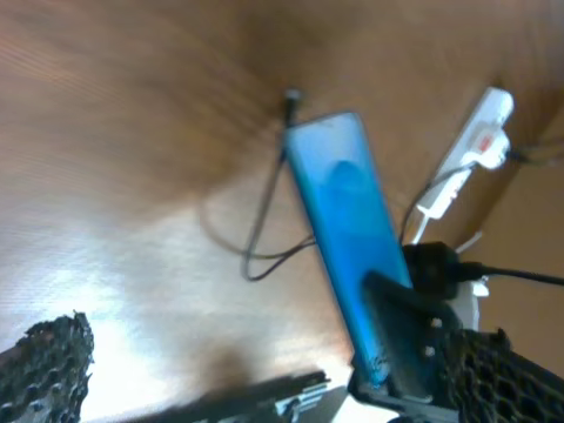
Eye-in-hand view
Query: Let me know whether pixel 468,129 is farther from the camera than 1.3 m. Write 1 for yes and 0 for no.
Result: 0
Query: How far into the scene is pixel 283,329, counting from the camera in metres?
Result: 0.508
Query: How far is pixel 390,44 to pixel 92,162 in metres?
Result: 0.288
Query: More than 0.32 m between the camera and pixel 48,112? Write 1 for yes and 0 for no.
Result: 0
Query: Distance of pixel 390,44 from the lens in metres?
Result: 0.364
